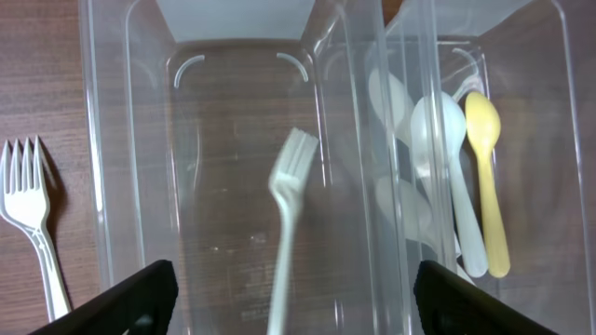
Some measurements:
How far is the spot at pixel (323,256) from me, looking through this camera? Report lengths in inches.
9.4 inches

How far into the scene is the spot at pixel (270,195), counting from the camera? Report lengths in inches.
9.1 inches

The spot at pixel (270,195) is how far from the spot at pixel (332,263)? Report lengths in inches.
2.9 inches

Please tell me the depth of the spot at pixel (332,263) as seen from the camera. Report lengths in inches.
9.4 inches

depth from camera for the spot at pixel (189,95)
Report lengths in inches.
8.8 inches

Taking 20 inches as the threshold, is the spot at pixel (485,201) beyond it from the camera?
No

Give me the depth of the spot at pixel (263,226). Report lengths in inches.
9.1 inches

